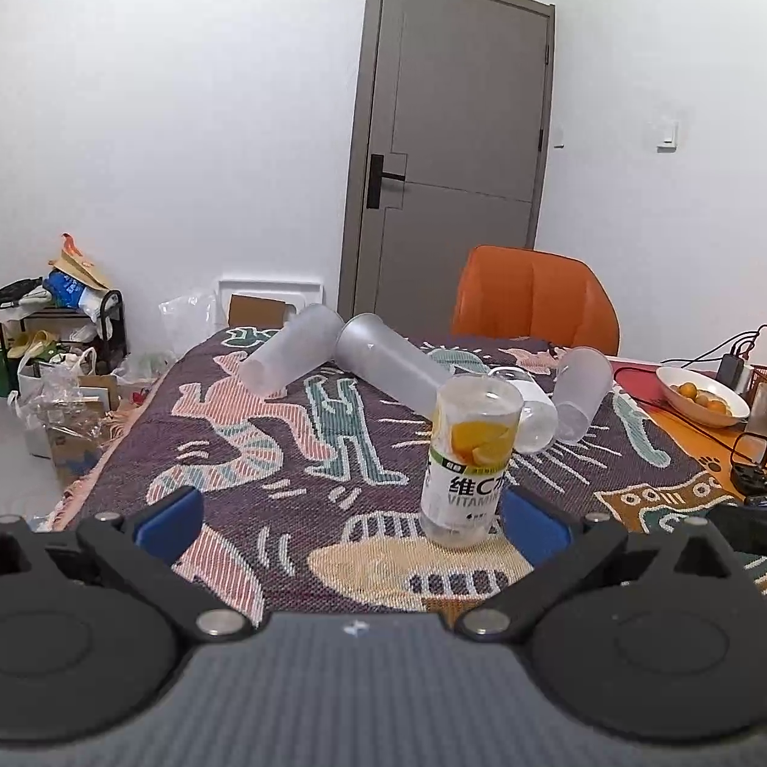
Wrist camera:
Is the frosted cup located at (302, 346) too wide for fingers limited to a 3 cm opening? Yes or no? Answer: Yes.
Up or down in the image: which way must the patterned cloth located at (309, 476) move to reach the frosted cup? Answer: Up.
